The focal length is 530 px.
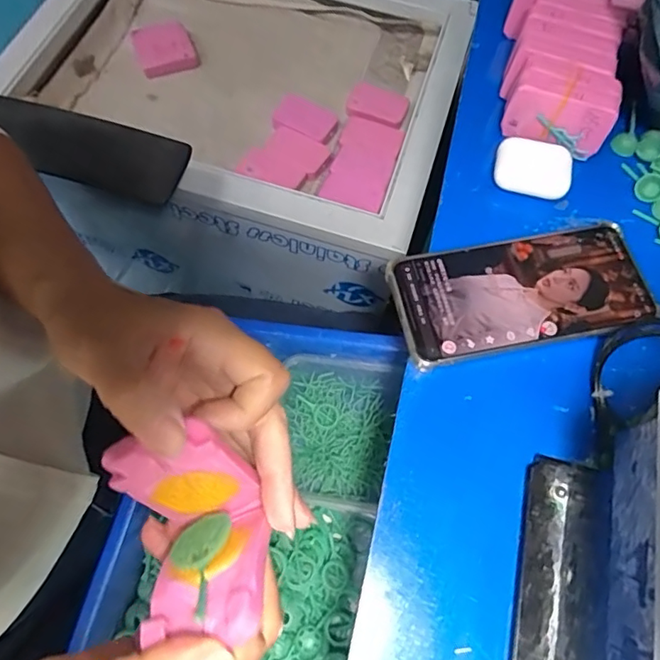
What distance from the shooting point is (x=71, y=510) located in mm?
337

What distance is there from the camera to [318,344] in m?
0.423

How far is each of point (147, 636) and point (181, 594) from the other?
0.019 meters

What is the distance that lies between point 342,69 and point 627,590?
2.206 feet

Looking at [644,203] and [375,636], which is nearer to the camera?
[375,636]

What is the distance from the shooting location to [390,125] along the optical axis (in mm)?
635

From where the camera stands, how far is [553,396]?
0.323 m

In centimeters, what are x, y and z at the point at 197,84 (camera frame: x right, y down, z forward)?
(-17.1, -31.6, 68.6)

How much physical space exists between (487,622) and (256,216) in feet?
1.375

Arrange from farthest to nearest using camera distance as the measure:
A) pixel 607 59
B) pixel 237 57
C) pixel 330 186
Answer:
pixel 237 57 → pixel 330 186 → pixel 607 59

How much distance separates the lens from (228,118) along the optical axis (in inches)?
26.16

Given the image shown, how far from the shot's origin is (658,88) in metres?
0.328

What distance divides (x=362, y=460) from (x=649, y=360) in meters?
0.213

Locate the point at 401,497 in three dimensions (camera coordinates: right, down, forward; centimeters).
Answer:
(4.0, 9.3, 29.7)

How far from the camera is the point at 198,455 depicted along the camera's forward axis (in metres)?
0.214

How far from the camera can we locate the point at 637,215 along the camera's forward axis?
0.384 meters

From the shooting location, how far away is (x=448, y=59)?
2.244 ft

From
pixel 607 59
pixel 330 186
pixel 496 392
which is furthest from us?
pixel 330 186

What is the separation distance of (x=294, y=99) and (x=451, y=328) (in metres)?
0.449

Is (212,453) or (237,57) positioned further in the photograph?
(237,57)

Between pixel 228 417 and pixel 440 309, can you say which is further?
pixel 440 309

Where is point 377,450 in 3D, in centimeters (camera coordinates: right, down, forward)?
(3.8, 9.6, 42.4)

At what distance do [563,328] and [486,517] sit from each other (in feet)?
0.408
